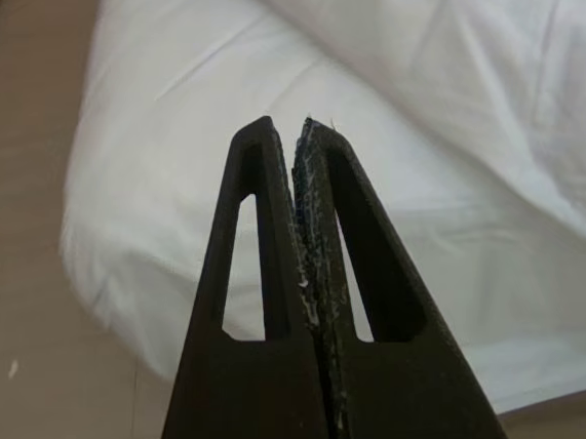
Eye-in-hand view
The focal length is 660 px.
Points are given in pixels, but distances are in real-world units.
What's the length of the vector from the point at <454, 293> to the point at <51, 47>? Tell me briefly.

Approximately 142.5 cm.

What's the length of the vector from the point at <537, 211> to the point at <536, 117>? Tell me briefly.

Approximately 8.1 cm.

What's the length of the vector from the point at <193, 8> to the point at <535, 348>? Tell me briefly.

Approximately 47.3 cm.

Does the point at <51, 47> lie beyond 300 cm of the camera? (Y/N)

N

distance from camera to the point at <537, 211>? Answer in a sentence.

That's 52.1 cm.

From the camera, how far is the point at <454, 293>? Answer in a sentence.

I'd say 58.5 cm.

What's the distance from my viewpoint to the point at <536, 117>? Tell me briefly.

Roughly 47.6 cm.

